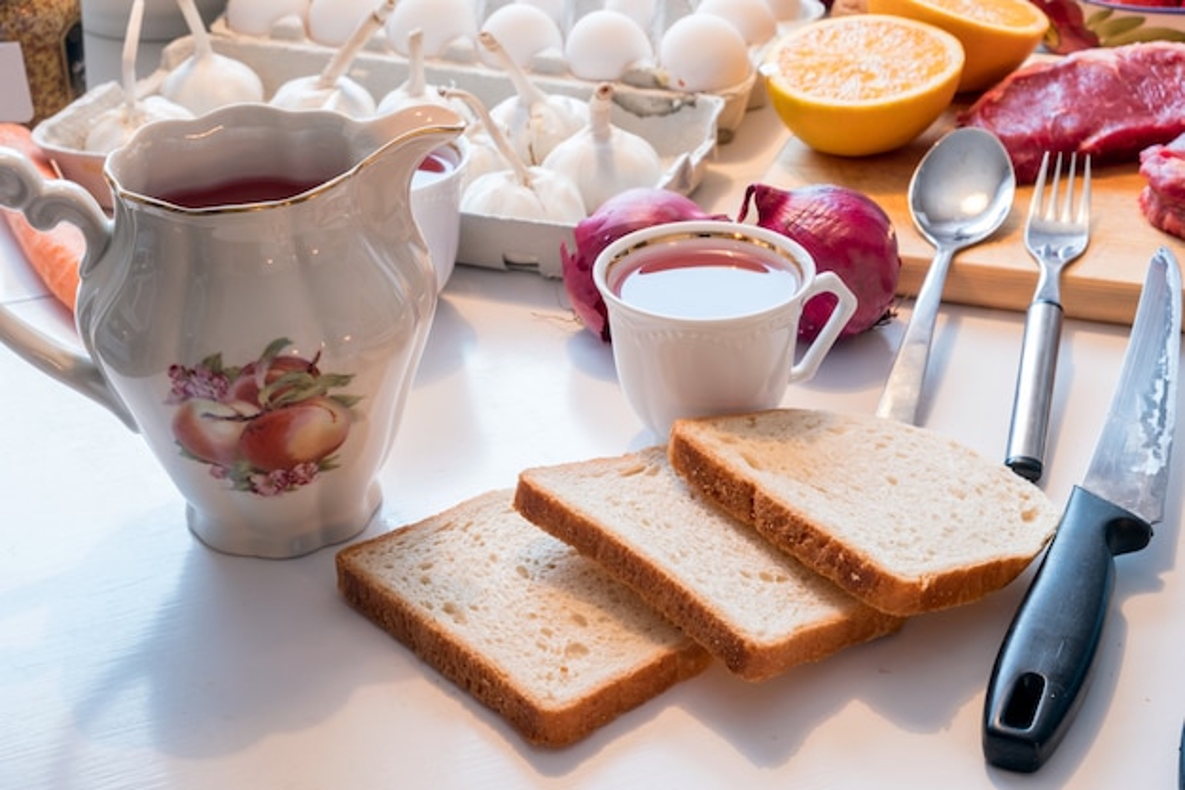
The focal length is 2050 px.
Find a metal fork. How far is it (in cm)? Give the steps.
Position in the image: (1047, 311)
Edges: (1021, 474), (1070, 156)
Size in the image = √((1070 - 1021)² + (474 - 156)²) = 322 px
Real size ≈ 12.2 cm
Depth = focal length · real size / size in the image = 2050 · 12.2 / 322 = 77.7 cm
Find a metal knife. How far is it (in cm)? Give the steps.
Position in the image: (1093, 540)
Edges: (1009, 768), (1180, 271)
Size in the image = √((1180 - 1009)² + (768 - 271)²) = 526 px
Real size ≈ 16.6 cm
Depth = focal length · real size / size in the image = 2050 · 16.6 / 526 = 64.7 cm
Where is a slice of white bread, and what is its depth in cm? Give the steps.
Position in the image: (869, 501)
Edges: (672, 444), (1040, 550)
Size in the image = √((1040 - 672)² + (550 - 444)²) = 383 px
Real size ≈ 12.5 cm
Depth = focal length · real size / size in the image = 2050 · 12.5 / 383 = 66.9 cm
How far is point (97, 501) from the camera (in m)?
0.72
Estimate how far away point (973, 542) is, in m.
0.66
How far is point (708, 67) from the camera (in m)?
0.97
